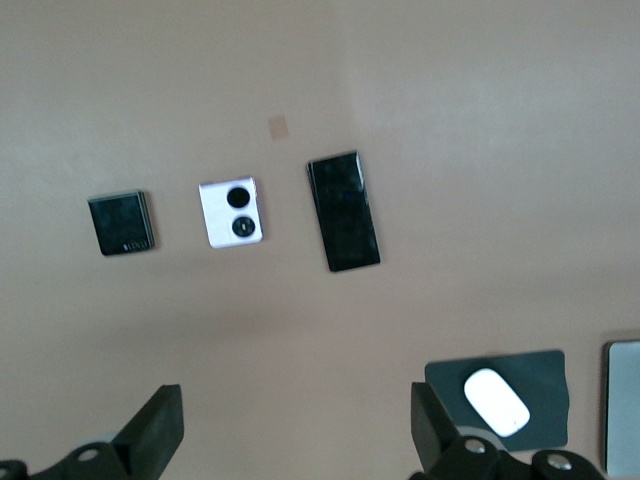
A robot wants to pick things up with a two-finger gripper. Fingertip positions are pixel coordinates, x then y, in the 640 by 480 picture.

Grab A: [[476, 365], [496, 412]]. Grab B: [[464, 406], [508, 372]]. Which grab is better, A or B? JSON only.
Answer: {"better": "B", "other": "finger_hits_object"}

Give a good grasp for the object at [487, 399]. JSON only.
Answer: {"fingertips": [[469, 412], [514, 381]]}

